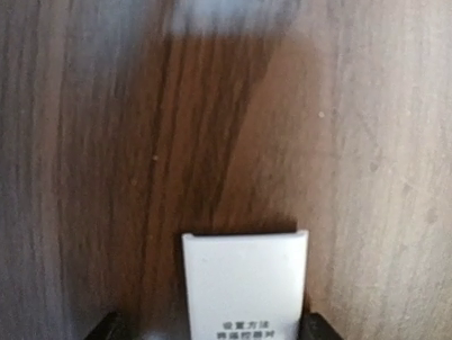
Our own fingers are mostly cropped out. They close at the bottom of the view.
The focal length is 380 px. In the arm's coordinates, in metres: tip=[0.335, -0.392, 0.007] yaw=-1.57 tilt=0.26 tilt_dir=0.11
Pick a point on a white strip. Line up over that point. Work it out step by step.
White strip: at (246, 280)
Where the gripper would land: (213, 331)
Gap right in the image ≈ 0.007 m
Gap up in the image ≈ 0.021 m
Image right, in the arm's axes = (cos(yaw), sin(yaw)) = (cos(-1.57), sin(-1.57)) = (0.001, -1.000)
Image up, in the arm's axes = (-sin(yaw), cos(yaw)) = (1.000, 0.001)
Move = gap right × image right + gap up × image up = 0.007 × (0.001, -1.000) + 0.021 × (1.000, 0.001) = (0.021, -0.007) m
Goal = tip + move = (0.335, -0.392) + (0.021, -0.007) = (0.356, -0.399) m
Distance to move = √(0.021² + (-0.007)²) = 0.022 m
Lined up before moving (within 0.02 m)? 0.022 ≥ 0.02, so no
